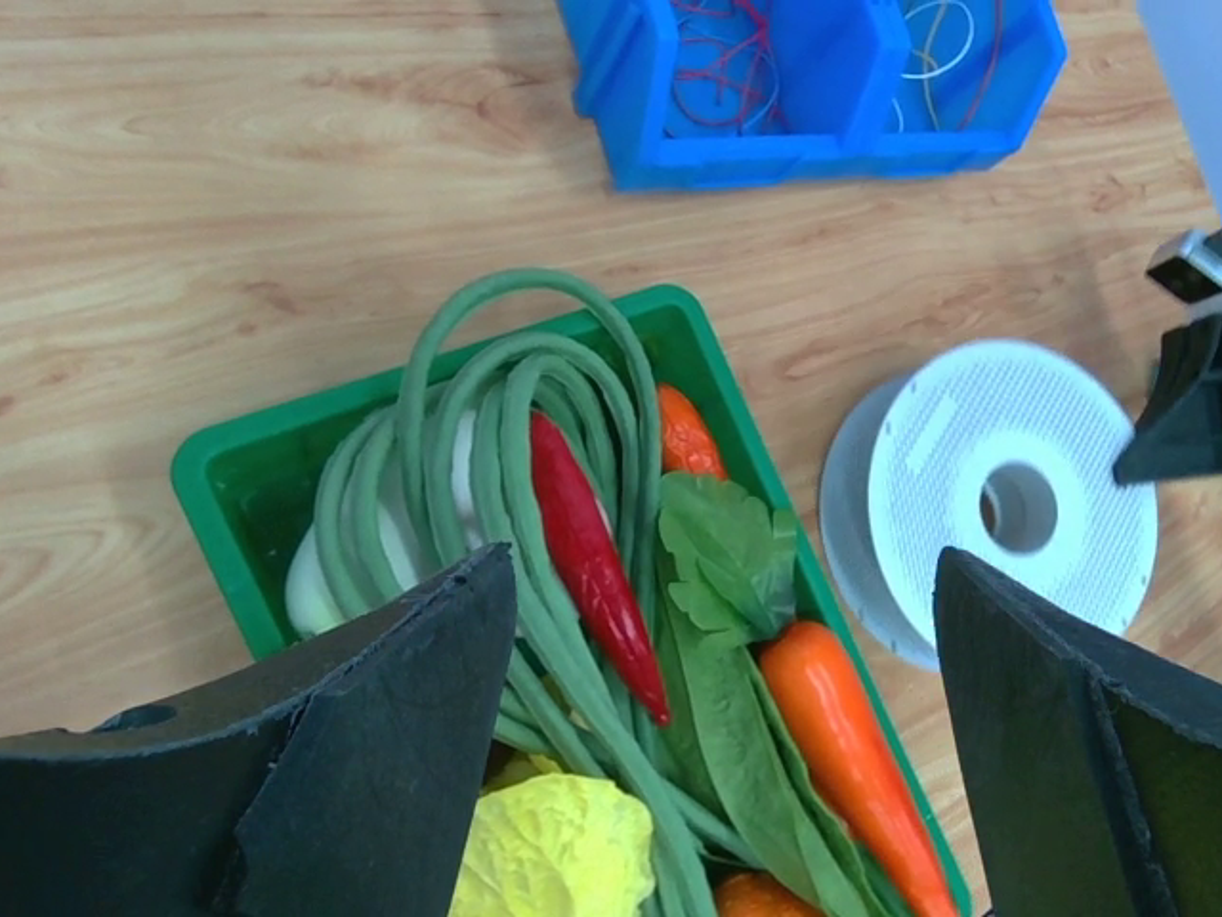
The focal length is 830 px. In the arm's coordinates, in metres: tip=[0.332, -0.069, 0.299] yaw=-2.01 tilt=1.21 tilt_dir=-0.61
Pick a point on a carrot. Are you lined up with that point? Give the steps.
Carrot: at (808, 669)
Where the gripper would land, going straight down: (473, 647)
Gap right in the picture ≈ 0.145 m
Gap up in the picture ≈ -0.009 m
Picture right, in the arm's axes = (cos(yaw), sin(yaw)) = (cos(-2.01), sin(-2.01)) = (-0.425, -0.905)
Picture up, in the arm's axes = (-sin(yaw), cos(yaw)) = (0.905, -0.425)
Move = gap right × picture right + gap up × picture up = 0.145 × (-0.425, -0.905) + (-0.009) × (0.905, -0.425) = (-0.070, -0.127) m
New position = tip + move = (0.332, -0.069) + (-0.070, -0.127) = (0.262, -0.196) m
Distance to move = √((-0.070)² + (-0.127)²) = 0.145 m
Lined up (within 0.02 m)? 0.145 ≥ 0.02, so no
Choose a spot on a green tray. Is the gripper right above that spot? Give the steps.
Green tray: at (247, 469)
Where the gripper would land, going straight down: (473, 647)
Gap right in the picture ≈ -0.104 m
Gap up in the picture ≈ 0.065 m
Picture right, in the arm's axes = (cos(yaw), sin(yaw)) = (cos(-2.01), sin(-2.01)) = (-0.425, -0.905)
Picture up, in the arm's axes = (-sin(yaw), cos(yaw)) = (0.905, -0.425)
Move = gap right × picture right + gap up × picture up = -0.104 × (-0.425, -0.905) + 0.065 × (0.905, -0.425) = (0.103, 0.066) m
New position = tip + move = (0.332, -0.069) + (0.103, 0.066) = (0.435, -0.003) m
Distance to move = √(0.103² + 0.066²) = 0.122 m
Lined up (within 0.02 m)? 0.122 ≥ 0.02, so no
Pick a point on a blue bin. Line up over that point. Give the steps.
Blue bin: at (848, 128)
Where the gripper would land, going straight down: (473, 647)
Gap right in the picture ≈ 0.179 m
Gap up in the picture ≈ 0.307 m
Picture right, in the arm's axes = (cos(yaw), sin(yaw)) = (cos(-2.01), sin(-2.01)) = (-0.425, -0.905)
Picture up, in the arm's axes = (-sin(yaw), cos(yaw)) = (0.905, -0.425)
Move = gap right × picture right + gap up × picture up = 0.179 × (-0.425, -0.905) + 0.307 × (0.905, -0.425) = (0.202, -0.292) m
New position = tip + move = (0.332, -0.069) + (0.202, -0.292) = (0.534, -0.361) m
Distance to move = √(0.202² + (-0.292)²) = 0.355 m
Lined up already (within 0.02 m)? 0.355 ≥ 0.02, so no
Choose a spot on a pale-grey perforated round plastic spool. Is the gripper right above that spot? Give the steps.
Pale-grey perforated round plastic spool: at (976, 447)
Where the gripper would land, going straight down: (473, 647)
Gap right in the picture ≈ 0.265 m
Gap up in the picture ≈ 0.120 m
Picture right, in the arm's axes = (cos(yaw), sin(yaw)) = (cos(-2.01), sin(-2.01)) = (-0.425, -0.905)
Picture up, in the arm's axes = (-sin(yaw), cos(yaw)) = (0.905, -0.425)
Move = gap right × picture right + gap up × picture up = 0.265 × (-0.425, -0.905) + 0.120 × (0.905, -0.425) = (-0.004, -0.291) m
New position = tip + move = (0.332, -0.069) + (-0.004, -0.291) = (0.328, -0.360) m
Distance to move = √((-0.004)² + (-0.291)²) = 0.291 m
Lined up (within 0.02 m)? 0.291 ≥ 0.02, so no
